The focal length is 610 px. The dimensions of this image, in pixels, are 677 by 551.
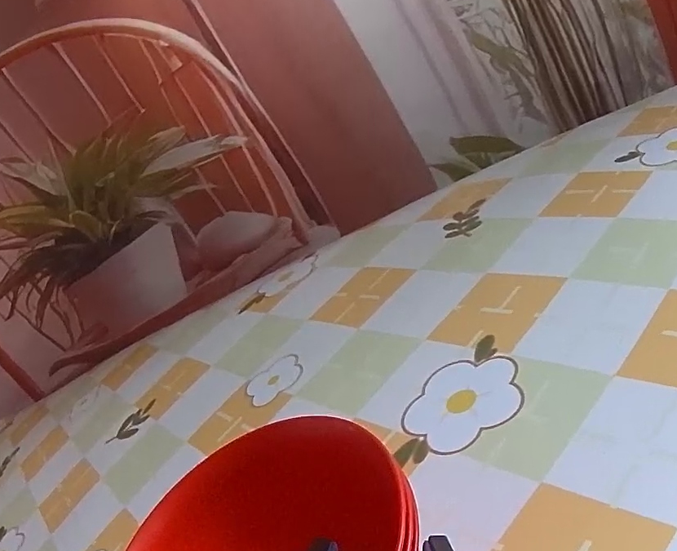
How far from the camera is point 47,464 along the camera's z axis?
451 millimetres

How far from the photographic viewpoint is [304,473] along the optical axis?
18.2cm

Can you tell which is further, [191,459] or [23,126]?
[23,126]

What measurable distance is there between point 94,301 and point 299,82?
12.67 inches

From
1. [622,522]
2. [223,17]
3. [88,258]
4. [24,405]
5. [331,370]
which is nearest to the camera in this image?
[622,522]

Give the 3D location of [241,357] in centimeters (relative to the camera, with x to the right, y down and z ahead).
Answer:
(-6.7, 5.5, 41.2)

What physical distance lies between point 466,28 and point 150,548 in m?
0.528

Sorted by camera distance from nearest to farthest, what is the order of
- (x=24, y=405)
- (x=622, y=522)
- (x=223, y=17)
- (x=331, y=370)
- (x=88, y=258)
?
1. (x=622, y=522)
2. (x=331, y=370)
3. (x=223, y=17)
4. (x=88, y=258)
5. (x=24, y=405)

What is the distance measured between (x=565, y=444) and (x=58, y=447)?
0.426 m

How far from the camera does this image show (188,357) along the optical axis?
46.2 cm

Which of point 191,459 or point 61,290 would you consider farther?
point 61,290

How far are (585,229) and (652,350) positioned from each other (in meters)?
0.111

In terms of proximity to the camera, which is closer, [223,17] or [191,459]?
[191,459]

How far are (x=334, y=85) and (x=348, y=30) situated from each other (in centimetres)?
5.6

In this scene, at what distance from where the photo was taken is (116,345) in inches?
26.21

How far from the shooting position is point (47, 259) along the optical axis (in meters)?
0.611

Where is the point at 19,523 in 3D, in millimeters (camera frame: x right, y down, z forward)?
(-252, 177, 398)

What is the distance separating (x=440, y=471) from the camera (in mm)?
230

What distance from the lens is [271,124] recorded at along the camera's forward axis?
58.6 centimetres

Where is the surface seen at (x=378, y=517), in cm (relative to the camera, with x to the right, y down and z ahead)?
(1.0, 6.5, 15.5)

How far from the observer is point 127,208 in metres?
0.604

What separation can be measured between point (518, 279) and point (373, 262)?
0.131 meters

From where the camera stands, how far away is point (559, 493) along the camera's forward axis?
0.628 ft
